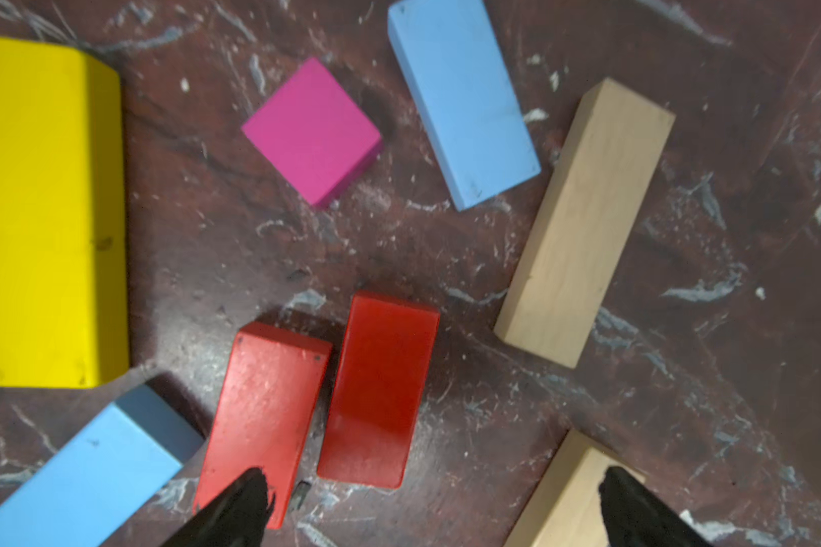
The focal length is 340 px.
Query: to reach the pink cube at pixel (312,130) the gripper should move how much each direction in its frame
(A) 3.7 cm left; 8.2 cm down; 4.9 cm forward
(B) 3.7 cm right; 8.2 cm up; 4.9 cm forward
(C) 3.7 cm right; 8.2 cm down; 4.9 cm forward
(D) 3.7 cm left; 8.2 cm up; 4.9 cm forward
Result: D
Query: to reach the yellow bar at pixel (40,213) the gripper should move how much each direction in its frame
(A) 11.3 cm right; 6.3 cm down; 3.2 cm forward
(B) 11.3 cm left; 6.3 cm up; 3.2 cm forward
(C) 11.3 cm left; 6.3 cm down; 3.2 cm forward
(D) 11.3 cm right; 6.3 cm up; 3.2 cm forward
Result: B
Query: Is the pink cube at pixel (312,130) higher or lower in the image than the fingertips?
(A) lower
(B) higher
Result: B
